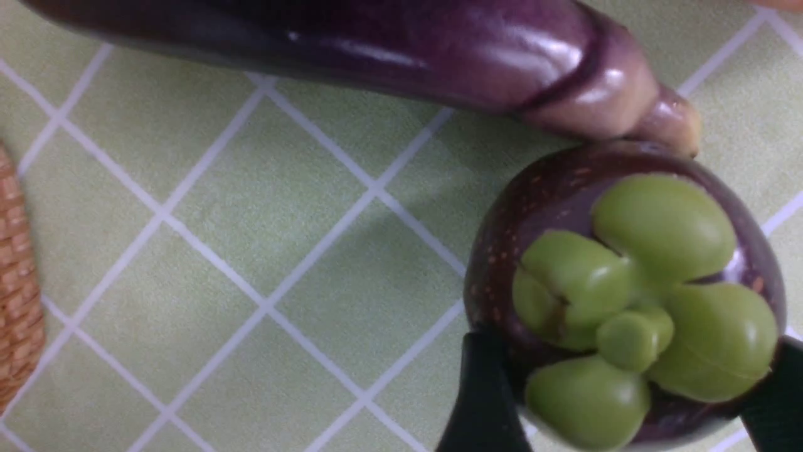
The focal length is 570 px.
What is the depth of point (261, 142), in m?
0.153
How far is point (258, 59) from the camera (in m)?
0.110
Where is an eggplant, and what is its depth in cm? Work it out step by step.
Pixel: (625, 294)
Endpoints: (507, 366), (753, 218)
Size in pixels = √((753 - 507)² + (366 - 218)²) = 287 px
True size ≈ 4.9 cm
Depth = focal length × true size / size in pixels = 570 × 4.9 / 287 = 9.7 cm
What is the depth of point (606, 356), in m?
0.088
